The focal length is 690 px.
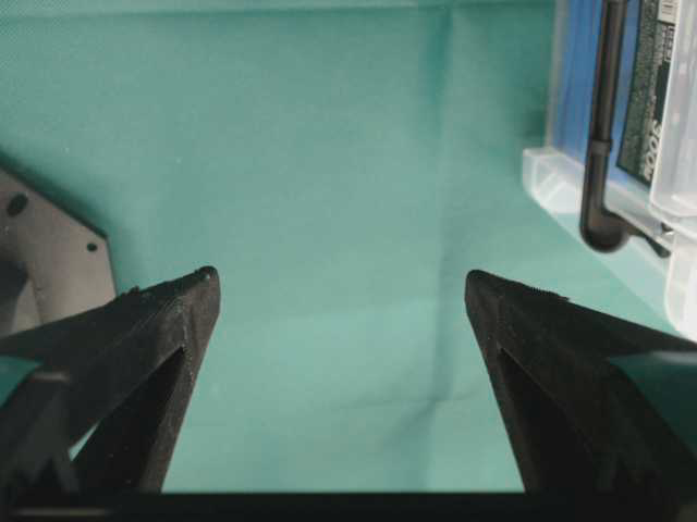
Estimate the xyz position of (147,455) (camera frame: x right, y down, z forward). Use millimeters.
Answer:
(-35, 37, 127)

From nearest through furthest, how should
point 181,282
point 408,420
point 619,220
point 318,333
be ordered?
point 181,282, point 619,220, point 318,333, point 408,420

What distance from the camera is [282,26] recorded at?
349 mm

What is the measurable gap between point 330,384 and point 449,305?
0.299 ft

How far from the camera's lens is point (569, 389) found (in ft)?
0.351

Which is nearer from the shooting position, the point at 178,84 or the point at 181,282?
the point at 181,282

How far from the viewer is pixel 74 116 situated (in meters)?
0.351

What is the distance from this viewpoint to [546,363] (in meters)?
0.116

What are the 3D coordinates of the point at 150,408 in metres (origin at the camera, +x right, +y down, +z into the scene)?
(-0.036, 0.030, 0.135)

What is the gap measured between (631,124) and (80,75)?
0.262 m

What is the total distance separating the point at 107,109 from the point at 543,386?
29.6 cm

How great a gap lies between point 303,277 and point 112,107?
14.1 centimetres

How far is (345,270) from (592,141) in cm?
16.6

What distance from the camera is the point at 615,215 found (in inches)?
11.80

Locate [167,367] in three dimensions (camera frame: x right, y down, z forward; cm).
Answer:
(-3.5, 2.3, 14.1)

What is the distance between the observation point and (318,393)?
1.461 ft

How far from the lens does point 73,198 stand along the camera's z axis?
1.202 feet

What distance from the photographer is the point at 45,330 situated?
0.377ft

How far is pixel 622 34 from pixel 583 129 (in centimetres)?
8.4

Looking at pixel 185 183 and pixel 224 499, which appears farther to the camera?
pixel 185 183

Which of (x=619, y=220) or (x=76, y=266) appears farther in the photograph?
(x=76, y=266)

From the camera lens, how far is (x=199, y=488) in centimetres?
46.2

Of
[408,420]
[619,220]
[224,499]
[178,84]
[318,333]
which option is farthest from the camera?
[408,420]
